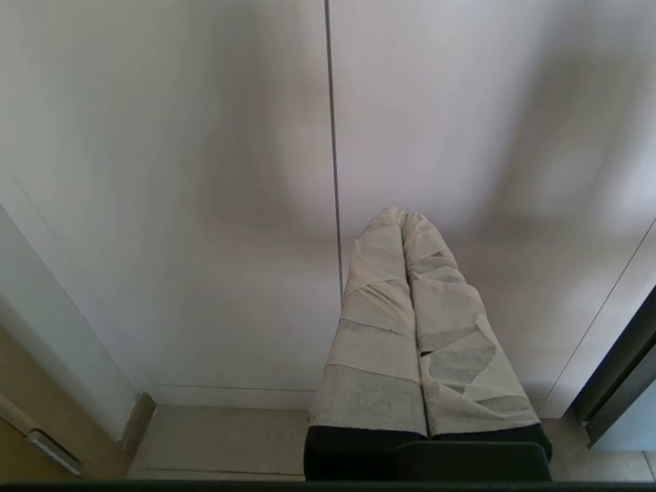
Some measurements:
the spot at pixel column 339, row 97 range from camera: 51.4 cm
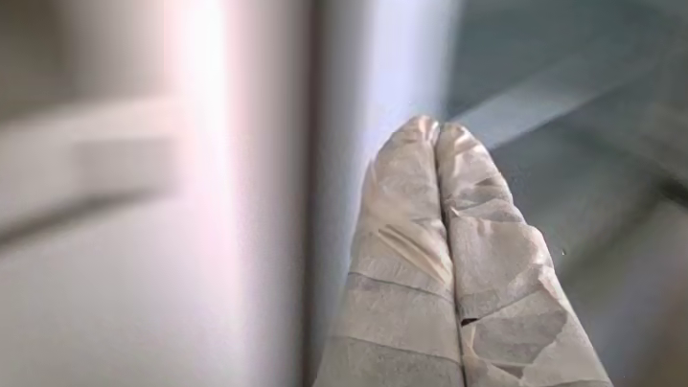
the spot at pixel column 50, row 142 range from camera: 22.1 cm
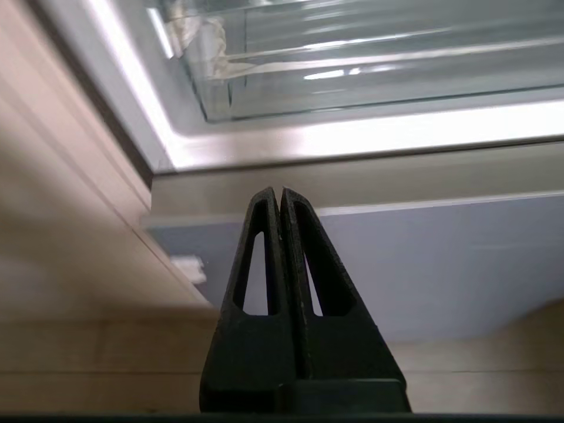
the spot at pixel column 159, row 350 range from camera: 113.2 cm
